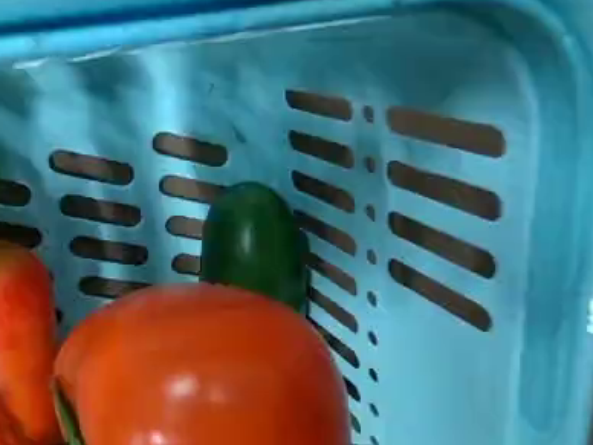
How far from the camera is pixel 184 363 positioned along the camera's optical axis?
11.3cm

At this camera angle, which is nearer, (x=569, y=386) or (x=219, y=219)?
(x=569, y=386)

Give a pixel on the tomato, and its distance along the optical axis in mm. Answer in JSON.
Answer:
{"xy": [202, 438], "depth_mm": 109}

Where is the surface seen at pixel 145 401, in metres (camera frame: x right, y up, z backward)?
(-0.029, -0.035, -0.110)

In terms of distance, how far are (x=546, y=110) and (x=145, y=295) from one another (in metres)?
0.097

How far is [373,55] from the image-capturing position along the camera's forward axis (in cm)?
17.5

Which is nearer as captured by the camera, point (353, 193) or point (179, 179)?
point (353, 193)

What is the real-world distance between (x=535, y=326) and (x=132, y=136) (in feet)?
0.528

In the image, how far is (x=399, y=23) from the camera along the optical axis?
0.150 m

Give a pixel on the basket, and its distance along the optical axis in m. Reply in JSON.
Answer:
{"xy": [489, 191], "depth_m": 0.156}

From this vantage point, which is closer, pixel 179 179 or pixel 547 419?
pixel 547 419

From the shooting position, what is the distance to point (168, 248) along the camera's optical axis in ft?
0.836

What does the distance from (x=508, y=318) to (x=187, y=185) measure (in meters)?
0.143

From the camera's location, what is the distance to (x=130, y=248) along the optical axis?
0.248 meters

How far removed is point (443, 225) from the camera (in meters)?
0.175

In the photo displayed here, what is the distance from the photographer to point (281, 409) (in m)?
0.116

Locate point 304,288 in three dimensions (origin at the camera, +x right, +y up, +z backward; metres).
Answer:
(0.003, -0.028, -0.251)

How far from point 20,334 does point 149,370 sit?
0.108 meters

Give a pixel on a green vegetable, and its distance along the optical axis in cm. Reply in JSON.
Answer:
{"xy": [255, 242], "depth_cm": 23.2}

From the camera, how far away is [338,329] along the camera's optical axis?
0.802 ft
